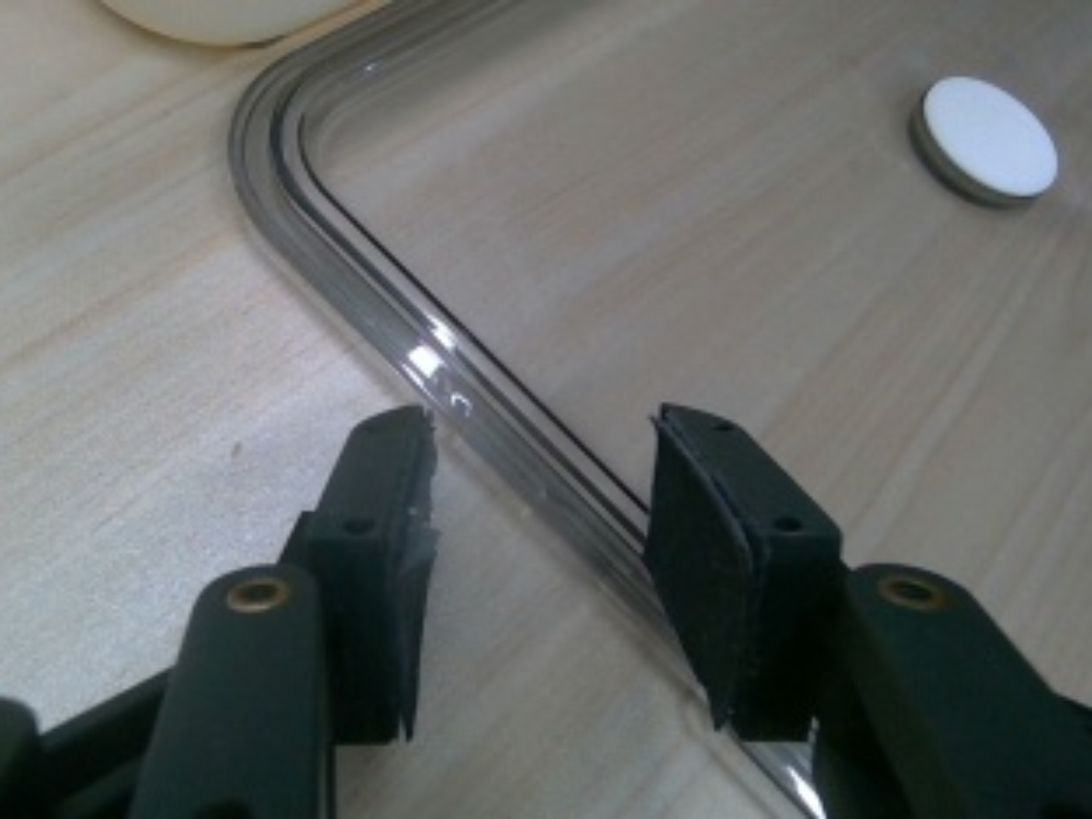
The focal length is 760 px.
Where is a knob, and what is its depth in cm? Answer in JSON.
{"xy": [985, 141], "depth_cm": 17.7}
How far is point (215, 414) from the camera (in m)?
0.115
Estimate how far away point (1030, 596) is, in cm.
13.7
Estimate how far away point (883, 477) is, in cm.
14.0
